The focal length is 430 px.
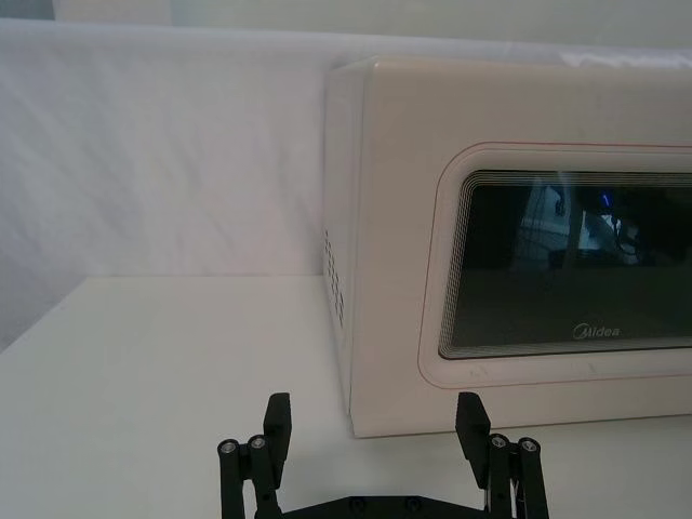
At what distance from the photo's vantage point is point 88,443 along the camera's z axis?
0.30 m

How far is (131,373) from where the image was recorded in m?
0.38

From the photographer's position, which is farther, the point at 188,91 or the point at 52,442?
the point at 188,91

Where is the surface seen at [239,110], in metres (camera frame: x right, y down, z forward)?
(-0.127, -0.171, 0.491)

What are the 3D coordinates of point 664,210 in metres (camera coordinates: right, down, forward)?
(0.190, -0.030, 0.256)

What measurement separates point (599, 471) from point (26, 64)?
636mm

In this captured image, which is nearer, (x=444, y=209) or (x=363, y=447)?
(x=444, y=209)

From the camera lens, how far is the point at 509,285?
26.6 centimetres

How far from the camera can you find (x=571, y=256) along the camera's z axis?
0.26m

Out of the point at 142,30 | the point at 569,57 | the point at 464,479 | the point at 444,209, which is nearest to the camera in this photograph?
the point at 444,209

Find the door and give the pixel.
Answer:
[400, 270]

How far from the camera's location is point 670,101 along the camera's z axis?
0.730ft

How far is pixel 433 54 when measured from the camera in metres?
0.48

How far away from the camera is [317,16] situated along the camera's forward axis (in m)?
0.55

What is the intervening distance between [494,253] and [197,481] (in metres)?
0.24

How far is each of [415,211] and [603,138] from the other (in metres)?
0.11

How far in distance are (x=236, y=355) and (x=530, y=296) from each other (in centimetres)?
27.1

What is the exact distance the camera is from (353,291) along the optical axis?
10.49 inches
